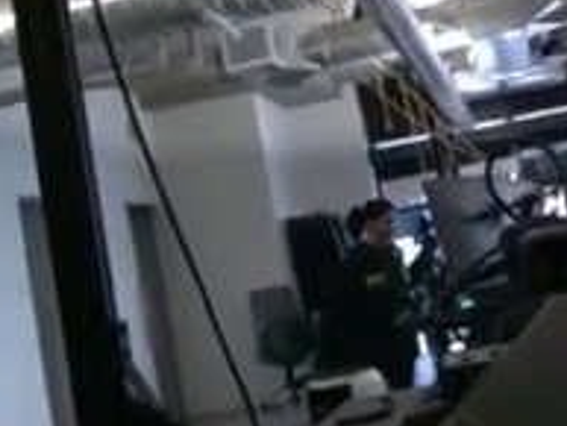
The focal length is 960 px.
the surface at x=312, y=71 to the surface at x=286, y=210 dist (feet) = 2.6
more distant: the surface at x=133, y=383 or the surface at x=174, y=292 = surface at x=174, y=292
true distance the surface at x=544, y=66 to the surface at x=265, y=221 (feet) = 5.9
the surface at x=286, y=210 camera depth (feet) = 18.0
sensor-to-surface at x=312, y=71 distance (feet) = 17.8
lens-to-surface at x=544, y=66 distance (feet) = 16.9
